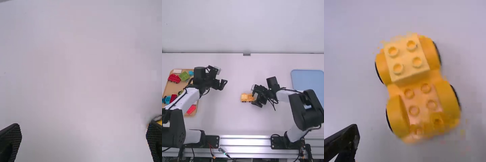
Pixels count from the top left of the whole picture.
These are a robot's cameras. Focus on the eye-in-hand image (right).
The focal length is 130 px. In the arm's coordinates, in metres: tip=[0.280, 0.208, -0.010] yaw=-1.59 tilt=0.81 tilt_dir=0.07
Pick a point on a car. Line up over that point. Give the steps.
Car: at (421, 109)
Where the gripper would land: (425, 131)
Offset right in the image ≈ -0.003 m
Offset up in the image ≈ 0.017 m
Image right, in the arm's axes = (cos(yaw), sin(yaw)) = (cos(-1.59), sin(-1.59)) = (-0.019, -1.000)
Image up, in the arm's axes = (-sin(yaw), cos(yaw)) = (1.000, -0.019)
Move = offset right * image right + offset up * image up = -0.003 * (-0.019, -1.000) + 0.017 * (1.000, -0.019) = (0.017, 0.003) m
Goal = tip + move = (0.280, 0.208) + (0.017, 0.003) = (0.297, 0.211) m
Length of the move = sqrt(0.017^2 + 0.003^2) = 0.017 m
Already lined up (within 0.02 m)? 0.017 < 0.02, so yes
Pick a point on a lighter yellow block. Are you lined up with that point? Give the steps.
Lighter yellow block: at (405, 58)
Where the gripper would land: (425, 131)
Offset right in the image ≈ -0.014 m
Offset up in the image ≈ 0.055 m
Image right, in the arm's axes = (cos(yaw), sin(yaw)) = (cos(-1.59), sin(-1.59)) = (-0.019, -1.000)
Image up, in the arm's axes = (-sin(yaw), cos(yaw)) = (1.000, -0.019)
Move = offset right * image right + offset up * image up = -0.014 * (-0.019, -1.000) + 0.055 * (1.000, -0.019) = (0.055, 0.013) m
Goal = tip + move = (0.280, 0.208) + (0.055, 0.013) = (0.335, 0.221) m
Length of the move = sqrt(0.055^2 + 0.013^2) = 0.057 m
Lined up (within 0.02 m)? 0.057 >= 0.02, so no
